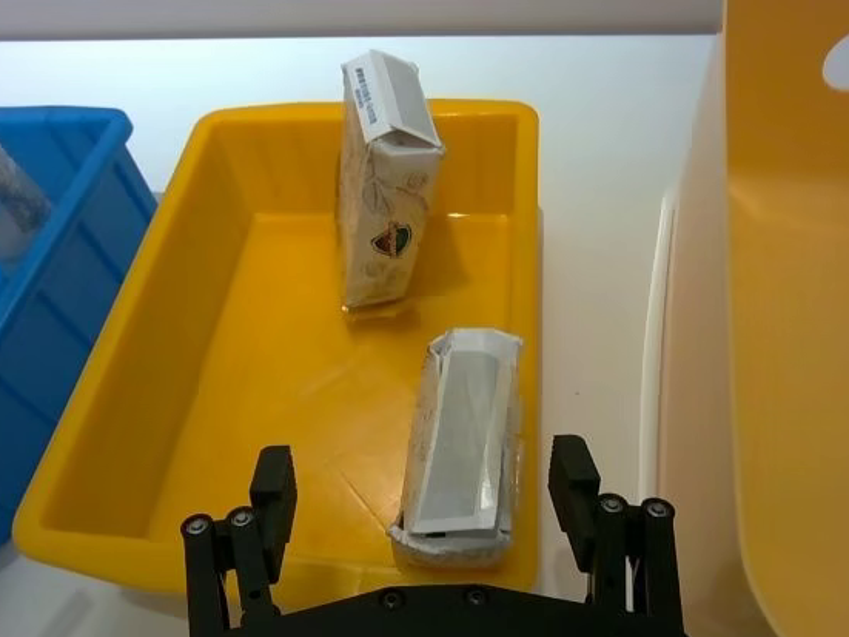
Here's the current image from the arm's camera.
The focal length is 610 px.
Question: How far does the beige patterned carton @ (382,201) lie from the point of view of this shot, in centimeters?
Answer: Estimated at 26.1 cm.

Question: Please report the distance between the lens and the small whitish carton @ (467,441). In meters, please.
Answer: Depth: 0.167 m.

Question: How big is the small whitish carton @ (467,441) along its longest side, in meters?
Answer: Approximately 0.071 m.

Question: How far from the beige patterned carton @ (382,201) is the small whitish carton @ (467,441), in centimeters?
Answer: Around 13.4 cm.

